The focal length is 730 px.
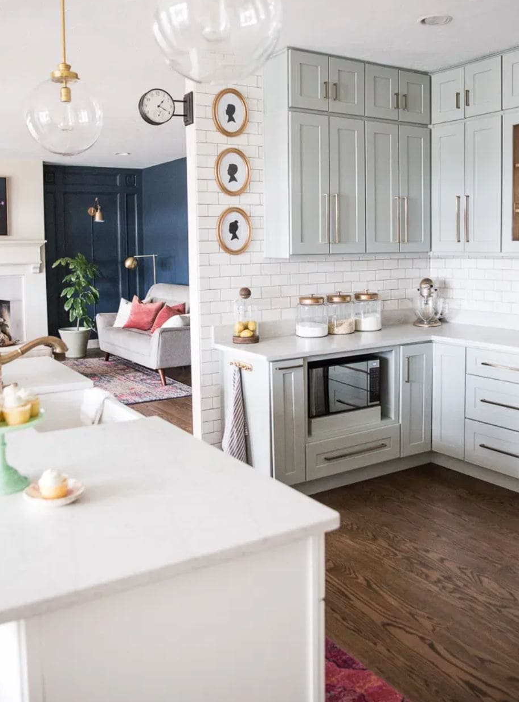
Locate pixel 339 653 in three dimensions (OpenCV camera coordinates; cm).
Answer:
(30, 114, 274)

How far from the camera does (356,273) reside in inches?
205

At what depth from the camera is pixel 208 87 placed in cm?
438

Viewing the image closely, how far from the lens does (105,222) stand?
1069cm

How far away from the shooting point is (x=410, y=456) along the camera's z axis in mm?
4950

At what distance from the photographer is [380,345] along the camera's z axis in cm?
452

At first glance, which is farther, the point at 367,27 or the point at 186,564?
the point at 367,27

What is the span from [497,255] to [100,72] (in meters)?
2.87

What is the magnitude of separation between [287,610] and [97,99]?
5.49 feet

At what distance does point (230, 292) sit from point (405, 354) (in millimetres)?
1184

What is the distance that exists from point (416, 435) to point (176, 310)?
4.61 meters

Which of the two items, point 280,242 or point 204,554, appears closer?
point 204,554

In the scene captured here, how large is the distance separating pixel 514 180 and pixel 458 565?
8.13 ft

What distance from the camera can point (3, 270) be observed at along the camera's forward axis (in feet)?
31.9

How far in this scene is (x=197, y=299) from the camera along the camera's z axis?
4497 mm

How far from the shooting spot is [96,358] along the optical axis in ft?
33.1

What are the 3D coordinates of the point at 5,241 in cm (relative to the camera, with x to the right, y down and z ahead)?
(-332, -143, 955)

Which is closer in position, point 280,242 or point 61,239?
point 280,242

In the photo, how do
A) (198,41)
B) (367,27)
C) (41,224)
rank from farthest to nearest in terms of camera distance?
(41,224)
(367,27)
(198,41)

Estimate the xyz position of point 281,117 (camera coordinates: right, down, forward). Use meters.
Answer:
(0.13, -1.41, 4.43)

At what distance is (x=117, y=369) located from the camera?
9.15m

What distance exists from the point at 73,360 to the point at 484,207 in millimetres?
6548

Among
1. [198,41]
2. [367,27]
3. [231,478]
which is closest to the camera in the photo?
[198,41]
